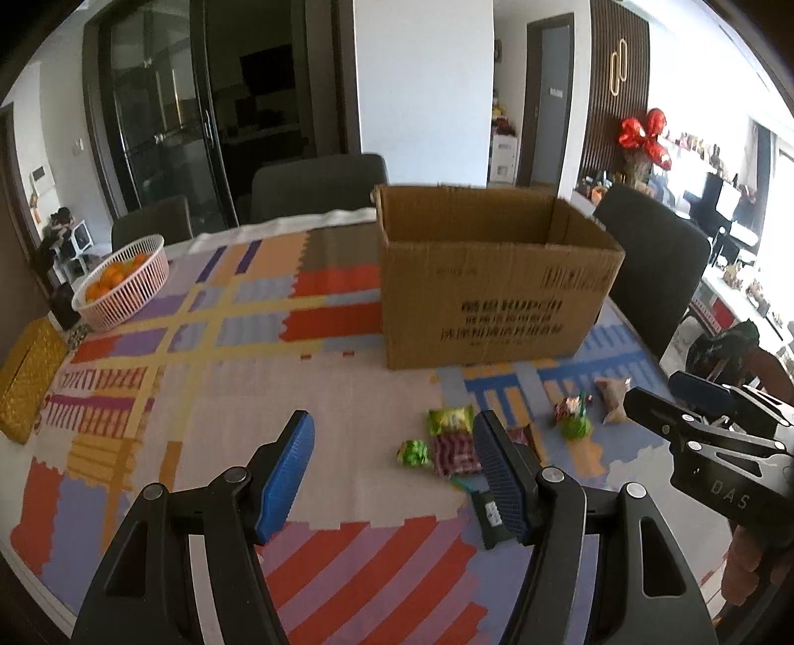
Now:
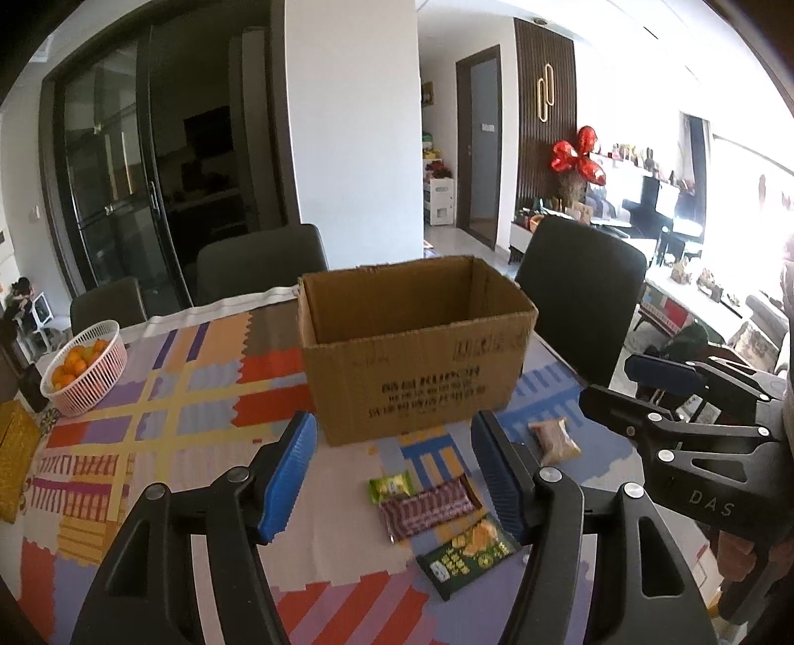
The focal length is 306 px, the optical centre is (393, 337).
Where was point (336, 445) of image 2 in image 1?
[395, 368]
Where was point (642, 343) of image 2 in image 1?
[685, 338]
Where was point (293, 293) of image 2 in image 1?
[354, 218]
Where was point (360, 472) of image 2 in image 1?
[419, 401]
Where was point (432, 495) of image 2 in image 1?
hidden
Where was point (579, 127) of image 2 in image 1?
[650, 108]
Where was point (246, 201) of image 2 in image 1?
[305, 134]
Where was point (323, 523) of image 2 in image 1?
[371, 453]
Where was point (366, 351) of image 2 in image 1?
[455, 258]
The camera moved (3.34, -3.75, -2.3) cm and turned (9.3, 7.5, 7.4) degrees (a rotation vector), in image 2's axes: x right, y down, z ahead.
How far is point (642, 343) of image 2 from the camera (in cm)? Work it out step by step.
Same point in image 1: (685, 338)
Lens distortion: too large to triangulate
Depth ≈ 154.6 cm
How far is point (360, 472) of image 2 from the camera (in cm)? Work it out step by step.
Same point in image 1: (419, 401)
Lens distortion: too large to triangulate
Depth ≈ 30.5 cm
